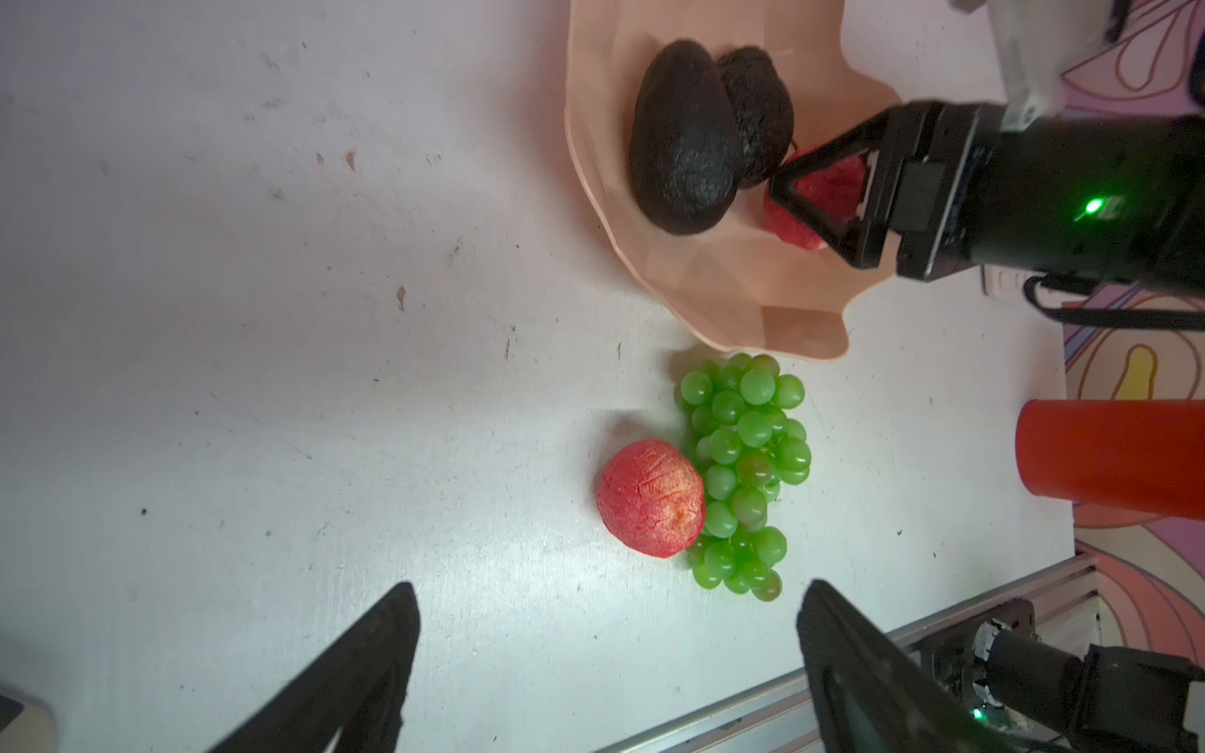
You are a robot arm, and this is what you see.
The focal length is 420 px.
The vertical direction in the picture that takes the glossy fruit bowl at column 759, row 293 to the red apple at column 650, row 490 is down.
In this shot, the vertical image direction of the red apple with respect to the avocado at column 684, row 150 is down.
